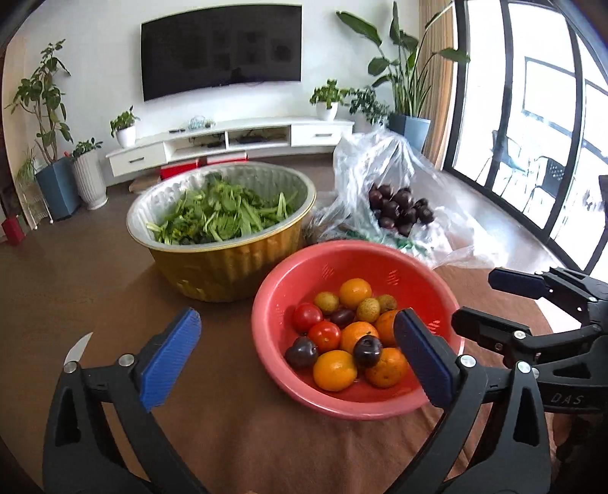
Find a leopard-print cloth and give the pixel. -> I can't answer that: there isn't a leopard-print cloth in the photo.
